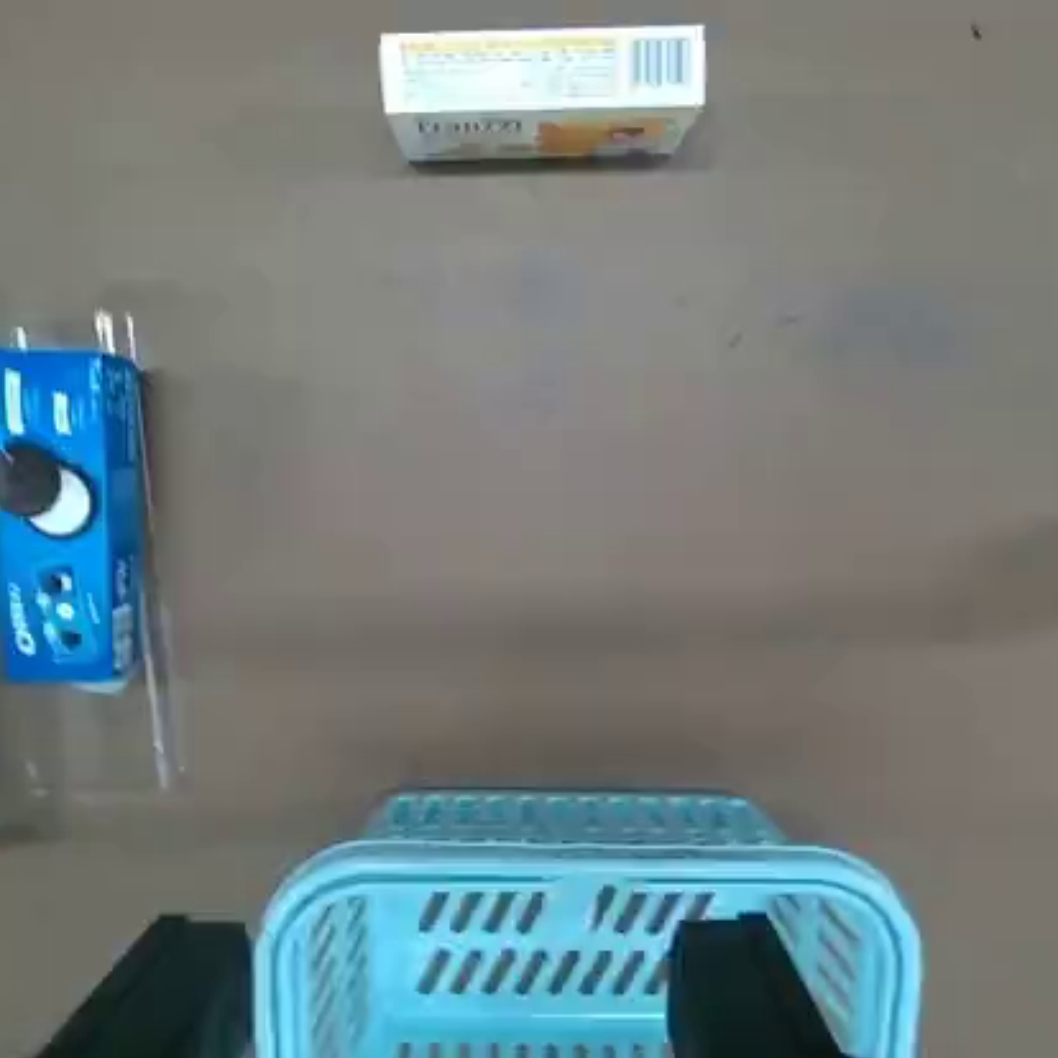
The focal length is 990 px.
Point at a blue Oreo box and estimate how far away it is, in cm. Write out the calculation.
Position in the image: (65, 407)
Opposite edges: (62, 351), (72, 681)
Apparent size = √((72 - 62)² + (681 - 351)²) = 330 px
Physical size ≈ 17.4 cm
Distance from the camera = focal length × physical size / apparent size = 990 × 17.4 / 330 = 52.2 cm
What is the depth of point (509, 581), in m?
0.617
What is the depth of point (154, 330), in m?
0.583
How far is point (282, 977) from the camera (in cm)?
48.0
